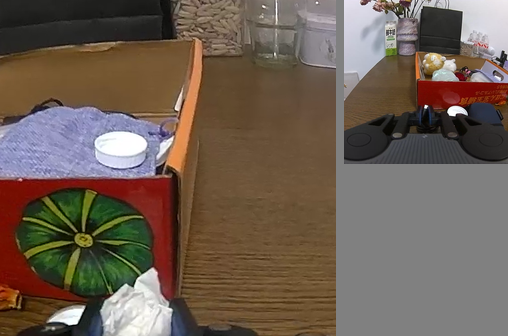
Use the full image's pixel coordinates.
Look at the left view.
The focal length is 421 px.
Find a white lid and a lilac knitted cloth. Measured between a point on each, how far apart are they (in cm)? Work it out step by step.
White lid: at (120, 149), depth: about 23.7 cm
Lilac knitted cloth: at (68, 139), depth: about 25.4 cm
Offset across the image: about 3.4 cm
Depth offset = 25.4 - 23.7 = 1.7 cm
Distance = sqrt(offset across the image^2 + depth offset^2) = sqrt(3.4^2 + 1.7^2) = 3.8 cm
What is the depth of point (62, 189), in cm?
15.7
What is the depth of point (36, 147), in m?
0.23
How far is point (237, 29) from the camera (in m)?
0.53
